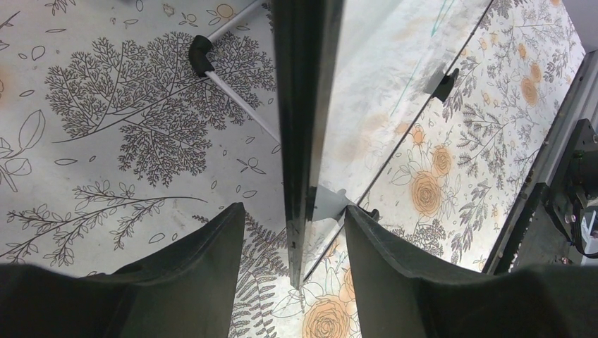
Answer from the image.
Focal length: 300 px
how far is the floral worktop at <141, 105> from the point at <383, 181> in real life
I get 18.5cm.
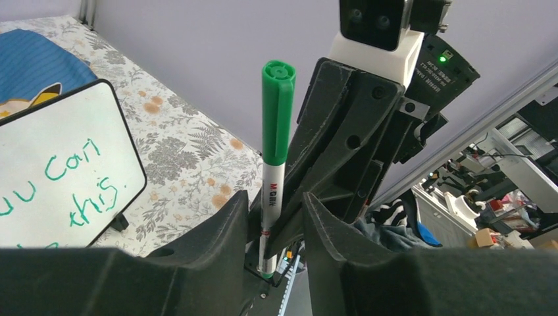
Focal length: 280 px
how far is the marker at <276, 131> from the point at <114, 118> in real life
I get 43.2cm.
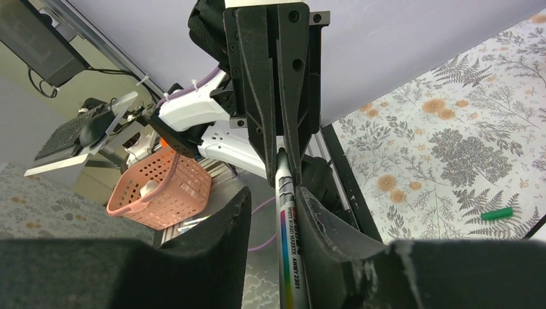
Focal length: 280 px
how far is the pink basket at <161, 187> from the small green cap at <497, 213> in real life
I get 70.8cm.
